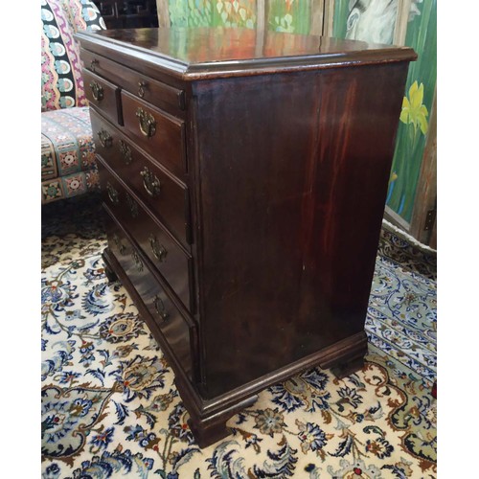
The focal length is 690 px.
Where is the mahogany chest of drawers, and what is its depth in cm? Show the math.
Position in the image: (243, 198)
Endpoints: (226, 431), (232, 29)
Size in the image = √((232 − 226)² + (431 − 29)²) = 402 px
Real size ≈ 81.1 cm
Depth = focal length × real size / size in the image = 690 × 81.1 / 402 = 139.2 cm
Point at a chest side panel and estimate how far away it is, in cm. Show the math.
Position in the image: (289, 213)
Endpoints: (252, 379), (321, 72)
Size in the image = √((321 − 252)² + (379 − 72)²) = 315 px
Real size ≈ 62.7 cm
Depth = focal length × real size / size in the image = 690 × 62.7 / 315 = 137.3 cm
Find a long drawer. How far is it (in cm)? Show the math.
Position in the image: (153, 295)
Endpoints: (105, 209), (193, 374)
Size in the image = √((193 − 105)² + (374 − 209)²) = 187 px
Real size ≈ 44.3 cm
Depth = focal length × real size / size in the image = 690 × 44.3 / 187 = 163.5 cm
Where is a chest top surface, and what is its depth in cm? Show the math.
Position in the image: (238, 51)
Endpoints: (82, 45), (413, 57)
Size in the image = √((413 − 82)² + (57 − 45)²) = 331 px
Real size ≈ 63.4 cm
Depth = focal length × real size / size in the image = 690 × 63.4 / 331 = 132.2 cm
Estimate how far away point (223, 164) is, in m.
1.254
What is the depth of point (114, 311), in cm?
192.1
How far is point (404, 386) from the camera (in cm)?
163.5
